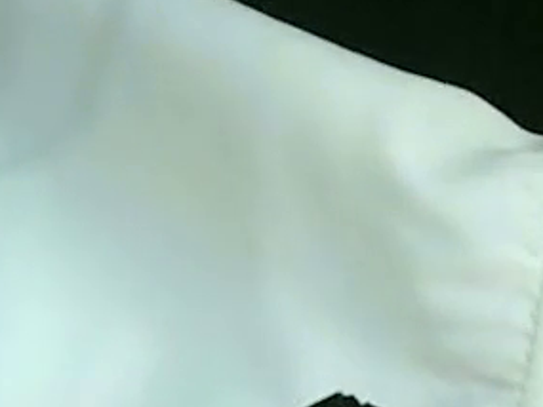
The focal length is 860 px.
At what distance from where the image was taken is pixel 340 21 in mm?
192

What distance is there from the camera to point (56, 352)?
0.603ft

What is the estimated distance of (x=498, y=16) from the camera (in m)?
0.192

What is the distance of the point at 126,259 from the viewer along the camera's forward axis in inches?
7.28

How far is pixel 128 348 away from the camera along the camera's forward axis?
0.183 m

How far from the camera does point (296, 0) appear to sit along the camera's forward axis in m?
0.193

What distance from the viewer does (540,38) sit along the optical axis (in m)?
0.191

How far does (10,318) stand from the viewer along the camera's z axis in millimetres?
184
